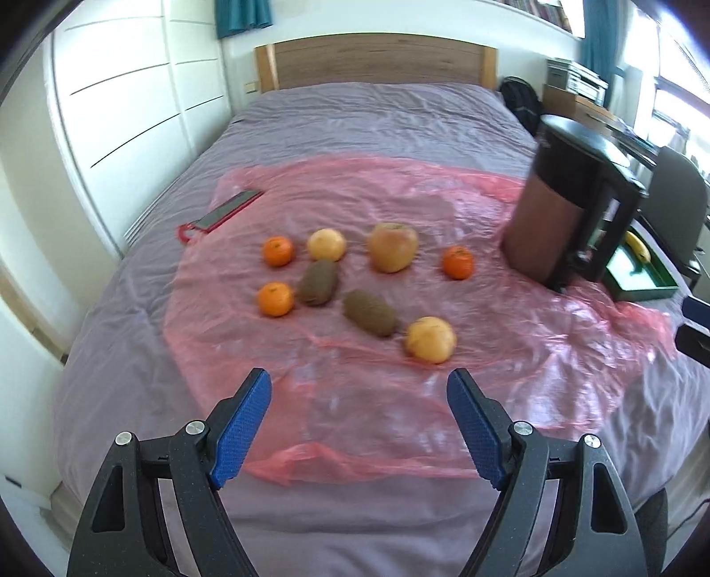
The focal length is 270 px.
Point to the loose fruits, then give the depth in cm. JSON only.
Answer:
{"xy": [393, 247], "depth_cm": 34.7}

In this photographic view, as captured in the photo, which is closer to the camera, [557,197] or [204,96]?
[557,197]

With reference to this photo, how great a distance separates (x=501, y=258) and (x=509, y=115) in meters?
1.359

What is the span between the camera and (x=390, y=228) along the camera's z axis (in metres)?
0.355

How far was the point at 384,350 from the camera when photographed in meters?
0.288

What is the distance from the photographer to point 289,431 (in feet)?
0.733

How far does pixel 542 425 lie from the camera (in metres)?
0.201

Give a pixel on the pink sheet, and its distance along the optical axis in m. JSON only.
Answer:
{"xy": [510, 320], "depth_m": 0.291}

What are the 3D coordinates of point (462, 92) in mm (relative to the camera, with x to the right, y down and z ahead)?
(594, -1150, 1104)

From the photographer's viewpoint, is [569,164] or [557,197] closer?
[569,164]

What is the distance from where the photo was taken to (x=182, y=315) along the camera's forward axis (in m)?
0.321

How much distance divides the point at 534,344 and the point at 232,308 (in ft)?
1.234

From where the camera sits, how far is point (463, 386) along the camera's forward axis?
3.76 inches

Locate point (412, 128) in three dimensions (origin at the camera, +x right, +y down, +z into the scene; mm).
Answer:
(199, -600, 809)

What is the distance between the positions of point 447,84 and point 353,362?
168.0 centimetres

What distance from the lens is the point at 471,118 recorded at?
0.974 m

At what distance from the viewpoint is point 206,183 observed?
60.0 cm

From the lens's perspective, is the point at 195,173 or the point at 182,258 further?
the point at 195,173

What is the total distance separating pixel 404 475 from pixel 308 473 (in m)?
0.081
